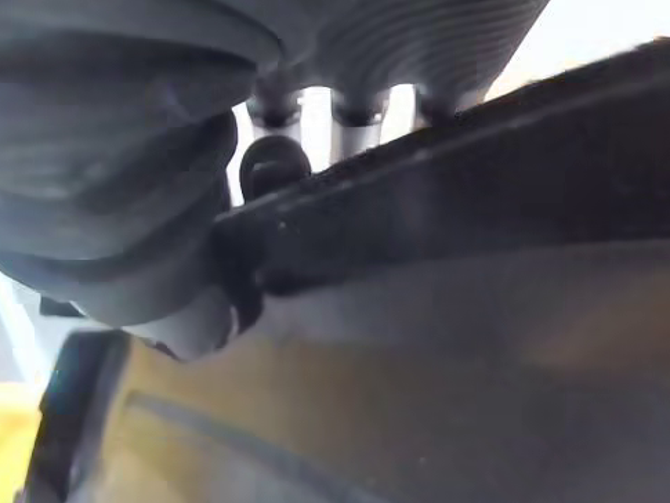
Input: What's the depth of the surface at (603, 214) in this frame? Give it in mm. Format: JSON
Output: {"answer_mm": 68}
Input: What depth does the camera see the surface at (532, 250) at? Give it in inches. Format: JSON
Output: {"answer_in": 2.9}
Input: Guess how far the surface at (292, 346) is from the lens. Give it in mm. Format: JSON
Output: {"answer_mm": 94}
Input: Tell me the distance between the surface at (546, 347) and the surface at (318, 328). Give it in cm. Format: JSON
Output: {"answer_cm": 4.2}
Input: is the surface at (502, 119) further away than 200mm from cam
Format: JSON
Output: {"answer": false}
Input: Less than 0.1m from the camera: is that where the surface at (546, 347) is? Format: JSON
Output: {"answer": true}
